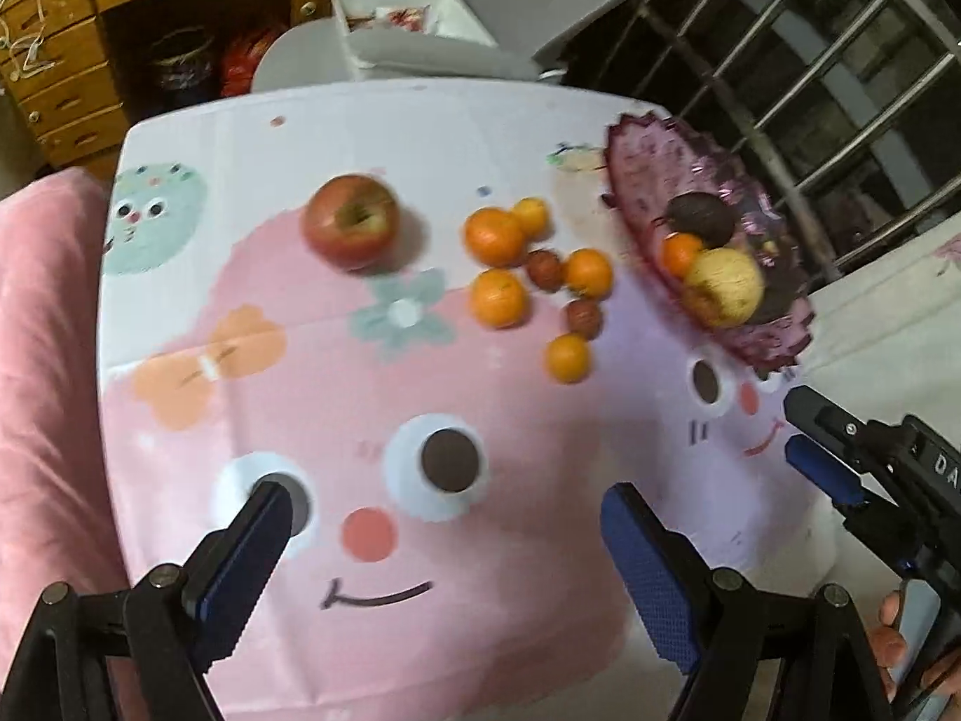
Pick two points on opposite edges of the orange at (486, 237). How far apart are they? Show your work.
Physical size: about 4.5 cm
Opposite edges: (463, 237), (525, 237)
Size in the image = 525 - 463 = 62 px
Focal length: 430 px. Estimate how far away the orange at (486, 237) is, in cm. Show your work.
Distance = focal length * physical size / size in the image = 430 * 4.5 / 62 = 31.2 cm
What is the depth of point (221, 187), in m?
0.29
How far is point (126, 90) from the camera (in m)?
0.76
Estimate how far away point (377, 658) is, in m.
0.23
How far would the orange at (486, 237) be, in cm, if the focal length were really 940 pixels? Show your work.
Distance = focal length * physical size / size in the image = 940 * 4.5 / 62 = 68.2 cm
